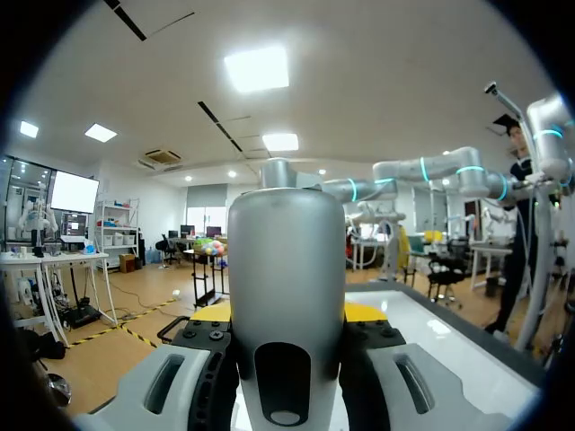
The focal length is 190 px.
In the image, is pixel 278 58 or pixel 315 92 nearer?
pixel 278 58

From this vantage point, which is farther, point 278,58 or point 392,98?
point 392,98

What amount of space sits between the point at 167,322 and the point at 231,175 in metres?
4.09

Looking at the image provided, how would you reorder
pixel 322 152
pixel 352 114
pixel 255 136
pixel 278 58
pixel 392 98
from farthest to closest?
pixel 322 152 > pixel 255 136 > pixel 352 114 > pixel 392 98 > pixel 278 58

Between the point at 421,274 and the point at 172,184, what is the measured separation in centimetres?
693.1

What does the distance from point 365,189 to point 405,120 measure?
2487 mm

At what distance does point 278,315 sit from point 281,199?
4.3 cm

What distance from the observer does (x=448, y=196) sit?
3.80 m

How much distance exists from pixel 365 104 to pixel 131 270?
534.7cm

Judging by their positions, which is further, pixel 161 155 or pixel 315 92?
pixel 161 155

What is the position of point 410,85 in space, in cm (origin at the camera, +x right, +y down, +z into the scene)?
(137.6, -159.1, 145.6)

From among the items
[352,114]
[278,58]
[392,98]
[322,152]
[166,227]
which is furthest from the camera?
[166,227]

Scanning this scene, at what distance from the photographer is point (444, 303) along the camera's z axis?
1.73 m

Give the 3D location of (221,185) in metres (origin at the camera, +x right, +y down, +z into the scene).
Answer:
(-2.061, -1.080, 5.245)

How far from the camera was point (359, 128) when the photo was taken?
8.806 feet

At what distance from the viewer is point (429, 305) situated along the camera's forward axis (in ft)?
1.47

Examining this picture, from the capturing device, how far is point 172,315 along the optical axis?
5.589 ft

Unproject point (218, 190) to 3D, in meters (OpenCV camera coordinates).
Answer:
(-2.135, -0.920, 5.233)

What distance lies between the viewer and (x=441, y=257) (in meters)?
1.59

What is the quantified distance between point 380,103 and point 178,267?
17.754 feet

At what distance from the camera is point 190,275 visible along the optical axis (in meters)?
3.67

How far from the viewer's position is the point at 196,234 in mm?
5090

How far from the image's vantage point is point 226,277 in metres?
3.78
